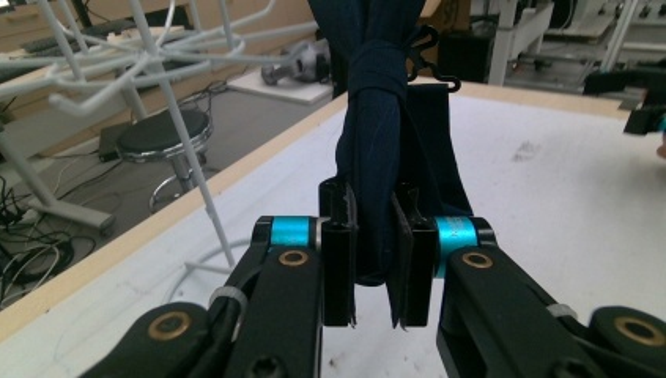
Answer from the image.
Is the point at (87,266) or the point at (246,129) the nearer one? Answer in a sentence. Weighing the point at (87,266) against the point at (246,129) for camera distance, the nearer is the point at (87,266).
What's the depth to the point at (350,133) (mm)? Answer in a sentence. The camera's distance to the point at (350,133) comes out to 88 mm.
Estimate the true distance between the point at (66,151) and the point at (87,266). Give it in mm. Answer in a sentence. Measured point to point, the point at (66,151) and the point at (87,266) are 2286 mm apart.
Which is more close to camera, the point at (96,270) or the point at (318,66)? Answer in a sentence. Comparing the point at (96,270) with the point at (318,66), the nearer to the camera is the point at (96,270).
Estimate depth: the point at (76,270). Give it in mm. Answer in a sentence. The point at (76,270) has a depth from the camera of 373 mm.
